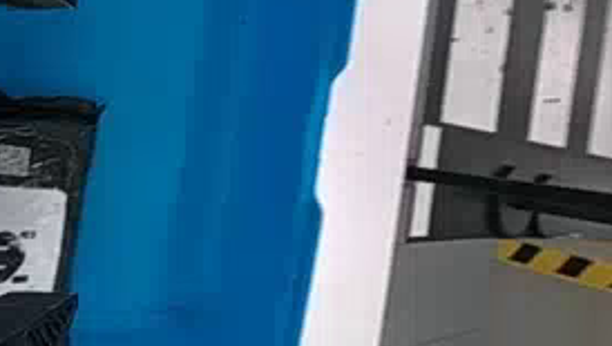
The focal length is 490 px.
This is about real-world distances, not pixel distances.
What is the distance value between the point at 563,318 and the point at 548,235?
571 mm

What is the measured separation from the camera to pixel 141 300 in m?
0.30

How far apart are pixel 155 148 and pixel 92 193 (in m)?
0.05

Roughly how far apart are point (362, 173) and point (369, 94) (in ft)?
0.22

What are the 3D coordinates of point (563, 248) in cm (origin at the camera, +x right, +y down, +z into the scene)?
(108.1, 31.8, 218.6)

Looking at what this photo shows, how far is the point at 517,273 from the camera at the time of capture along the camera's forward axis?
2189mm

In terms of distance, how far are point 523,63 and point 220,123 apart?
2.20 metres

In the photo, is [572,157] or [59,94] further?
[572,157]

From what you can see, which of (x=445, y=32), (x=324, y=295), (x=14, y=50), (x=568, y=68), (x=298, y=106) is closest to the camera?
(x=14, y=50)

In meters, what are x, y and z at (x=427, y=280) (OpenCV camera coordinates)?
(0.450, 0.402, 1.906)

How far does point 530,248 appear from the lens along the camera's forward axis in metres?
2.16

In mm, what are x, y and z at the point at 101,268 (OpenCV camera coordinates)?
(-121, 57, 277)

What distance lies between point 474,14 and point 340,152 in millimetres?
1731

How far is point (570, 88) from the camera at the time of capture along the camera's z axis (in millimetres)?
2580

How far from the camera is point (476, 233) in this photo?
211.5cm

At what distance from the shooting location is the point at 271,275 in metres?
0.30

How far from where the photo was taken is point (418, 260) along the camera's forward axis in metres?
1.85

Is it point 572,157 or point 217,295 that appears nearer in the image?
point 217,295

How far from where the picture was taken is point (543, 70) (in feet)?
7.74

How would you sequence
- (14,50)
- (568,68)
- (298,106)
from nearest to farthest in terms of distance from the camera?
(14,50), (298,106), (568,68)

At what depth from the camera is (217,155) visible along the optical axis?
0.32 metres

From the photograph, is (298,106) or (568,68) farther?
(568,68)

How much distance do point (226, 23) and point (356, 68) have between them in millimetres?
134
